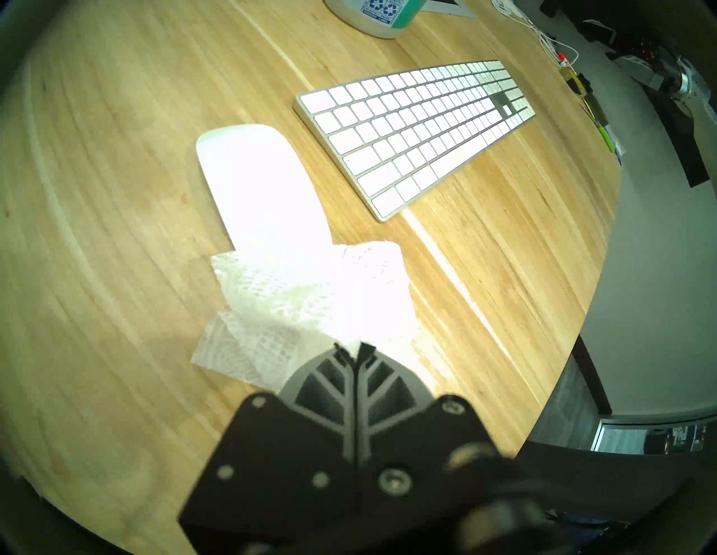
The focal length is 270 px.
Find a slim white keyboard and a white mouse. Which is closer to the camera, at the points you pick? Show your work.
Slim white keyboard: pixel (397, 131), depth ≈ 22.7 cm
White mouse: pixel (257, 178), depth ≈ 15.6 cm
Comparison: 15.6 < 22.7
Answer: white mouse
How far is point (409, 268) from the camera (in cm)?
20.6
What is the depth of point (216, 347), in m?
0.136
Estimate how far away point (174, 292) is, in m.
0.136
